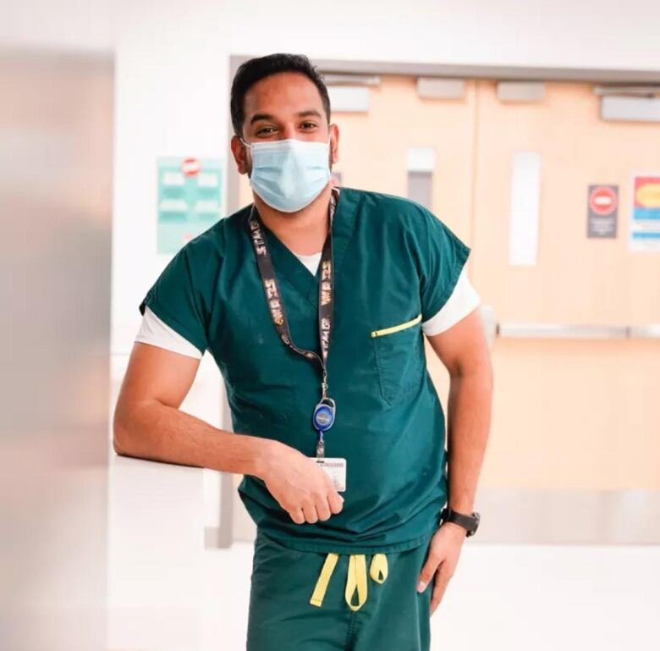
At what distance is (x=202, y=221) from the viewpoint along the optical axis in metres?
3.42

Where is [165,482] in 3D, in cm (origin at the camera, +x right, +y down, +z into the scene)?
(-22, 21, 118)

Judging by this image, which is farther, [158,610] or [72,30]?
[158,610]

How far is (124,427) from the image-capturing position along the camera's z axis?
4.10 feet

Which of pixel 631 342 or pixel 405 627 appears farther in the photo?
pixel 631 342

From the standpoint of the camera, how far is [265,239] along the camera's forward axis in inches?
52.9

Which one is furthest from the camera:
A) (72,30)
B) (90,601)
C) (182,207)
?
(182,207)

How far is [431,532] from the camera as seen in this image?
137cm

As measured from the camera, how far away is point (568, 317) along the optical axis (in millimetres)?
3621

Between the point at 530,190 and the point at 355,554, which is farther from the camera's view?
the point at 530,190

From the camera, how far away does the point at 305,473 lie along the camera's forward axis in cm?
119

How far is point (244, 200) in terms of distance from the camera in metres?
3.54

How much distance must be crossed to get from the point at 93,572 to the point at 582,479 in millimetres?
2865

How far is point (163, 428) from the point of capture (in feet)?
4.01

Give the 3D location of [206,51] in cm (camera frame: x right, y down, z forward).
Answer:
(-47, -103, 336)

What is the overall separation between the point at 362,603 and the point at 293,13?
8.58 feet

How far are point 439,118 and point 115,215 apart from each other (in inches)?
52.2

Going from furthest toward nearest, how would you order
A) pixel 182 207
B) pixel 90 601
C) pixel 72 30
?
pixel 182 207 > pixel 90 601 > pixel 72 30

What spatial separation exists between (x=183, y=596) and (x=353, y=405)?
347 millimetres

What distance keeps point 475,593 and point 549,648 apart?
0.47 m

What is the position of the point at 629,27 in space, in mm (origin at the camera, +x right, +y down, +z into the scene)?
(1155, -1150, 3443)

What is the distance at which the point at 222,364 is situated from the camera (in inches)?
52.4

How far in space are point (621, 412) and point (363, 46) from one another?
5.88 ft
